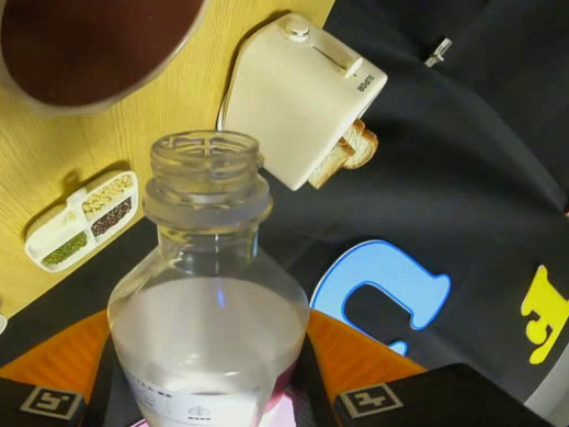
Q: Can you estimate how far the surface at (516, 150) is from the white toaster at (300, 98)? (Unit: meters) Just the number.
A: 0.936
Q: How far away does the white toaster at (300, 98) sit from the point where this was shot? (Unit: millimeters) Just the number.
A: 362
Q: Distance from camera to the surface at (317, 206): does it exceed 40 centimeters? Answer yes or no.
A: Yes
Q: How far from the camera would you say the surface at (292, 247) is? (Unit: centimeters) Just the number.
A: 68.9
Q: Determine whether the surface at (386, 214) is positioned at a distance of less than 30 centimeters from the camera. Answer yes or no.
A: No
